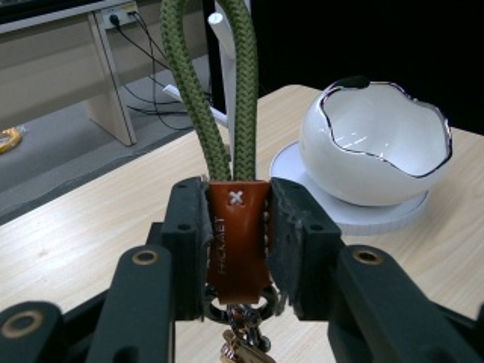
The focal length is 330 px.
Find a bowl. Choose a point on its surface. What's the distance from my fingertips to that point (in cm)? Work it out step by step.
Where the fingertips would meet: pixel (238, 203), depth ~ 11.4 cm
Bowl: pixel (375, 139), depth ~ 34.4 cm
Forward = object depth - fingertip depth = 34.4 - 11.4 = 23.0 cm
Right of the fingertips ~ 16.4 cm
Down from the fingertips ~ -5.2 cm
Distance = sqrt(forward**2 + right**2 + down**2) = sqrt(23.0**2 + 16.4**2 + (-5.2)**2) = 28.7 cm
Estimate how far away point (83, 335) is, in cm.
6.8
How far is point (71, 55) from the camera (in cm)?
154.8
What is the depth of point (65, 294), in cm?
30.2
